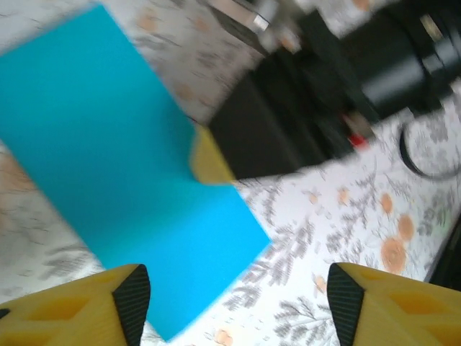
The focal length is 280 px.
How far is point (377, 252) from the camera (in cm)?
28.8
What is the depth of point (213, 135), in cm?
14.8
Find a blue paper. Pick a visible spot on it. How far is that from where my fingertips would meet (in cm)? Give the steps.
Where the fingertips would meet: pixel (238, 276), depth ≈ 9.4 cm
Blue paper: pixel (95, 129), depth ≈ 18.1 cm
Forward = object depth - fingertip depth = 18.1 - 9.4 = 8.7 cm
Right of the fingertips ≈ -9.1 cm
Down from the fingertips ≈ -6.3 cm
Distance = sqrt(forward^2 + right^2 + down^2) = sqrt(8.7^2 + (-9.1)^2 + (-6.3)^2) = 14.1 cm
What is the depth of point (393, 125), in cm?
34.7
